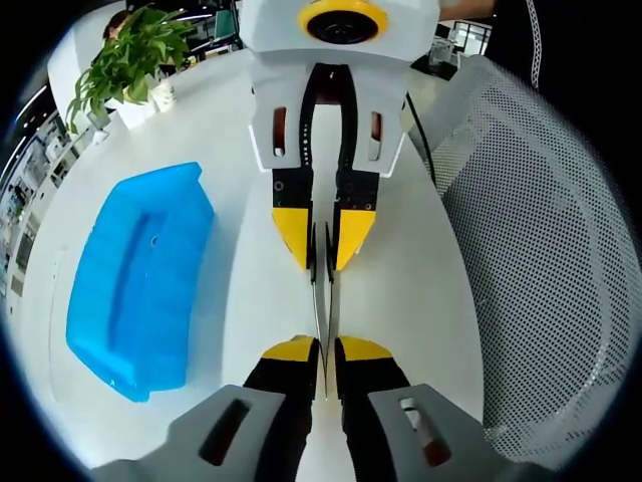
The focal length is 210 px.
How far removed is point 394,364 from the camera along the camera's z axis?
0.236 ft

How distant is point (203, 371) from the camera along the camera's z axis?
0.347 ft

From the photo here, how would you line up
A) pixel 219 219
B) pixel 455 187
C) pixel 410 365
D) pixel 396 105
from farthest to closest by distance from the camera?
pixel 455 187
pixel 219 219
pixel 410 365
pixel 396 105

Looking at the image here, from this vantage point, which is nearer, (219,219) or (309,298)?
(309,298)

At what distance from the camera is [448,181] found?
233 millimetres

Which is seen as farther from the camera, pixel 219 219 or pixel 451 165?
pixel 451 165

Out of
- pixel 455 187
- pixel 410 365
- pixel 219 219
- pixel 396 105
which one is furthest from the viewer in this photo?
pixel 455 187

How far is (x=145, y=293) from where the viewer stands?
81 mm

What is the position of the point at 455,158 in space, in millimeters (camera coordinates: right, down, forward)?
(169, -108, 220)

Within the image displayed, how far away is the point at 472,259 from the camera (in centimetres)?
17.7

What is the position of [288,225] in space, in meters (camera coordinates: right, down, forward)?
(-0.021, -0.009, 0.118)

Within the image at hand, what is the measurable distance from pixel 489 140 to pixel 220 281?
1.014 ft

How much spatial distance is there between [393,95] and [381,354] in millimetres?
126

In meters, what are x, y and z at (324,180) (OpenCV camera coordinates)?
(-0.001, -0.058, 0.192)

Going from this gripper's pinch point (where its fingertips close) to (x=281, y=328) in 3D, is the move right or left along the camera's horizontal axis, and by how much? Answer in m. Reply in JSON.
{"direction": "left", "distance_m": 0.032}

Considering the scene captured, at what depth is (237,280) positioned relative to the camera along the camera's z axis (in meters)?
0.14

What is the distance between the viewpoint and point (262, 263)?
0.15 m

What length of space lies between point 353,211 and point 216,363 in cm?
13.1

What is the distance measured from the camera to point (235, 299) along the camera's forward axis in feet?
0.44

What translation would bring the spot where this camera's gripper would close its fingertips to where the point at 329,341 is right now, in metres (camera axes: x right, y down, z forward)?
(-0.001, 0.004, 0.006)

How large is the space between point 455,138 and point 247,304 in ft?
0.96

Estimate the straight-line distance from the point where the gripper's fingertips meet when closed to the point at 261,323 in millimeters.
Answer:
47

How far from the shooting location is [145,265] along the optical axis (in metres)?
0.14

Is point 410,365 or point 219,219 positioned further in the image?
point 219,219

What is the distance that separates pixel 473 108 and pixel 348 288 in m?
0.26

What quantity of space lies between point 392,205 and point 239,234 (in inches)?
5.21

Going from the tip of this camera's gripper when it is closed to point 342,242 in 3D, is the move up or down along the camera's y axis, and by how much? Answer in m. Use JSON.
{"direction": "up", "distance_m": 0.058}
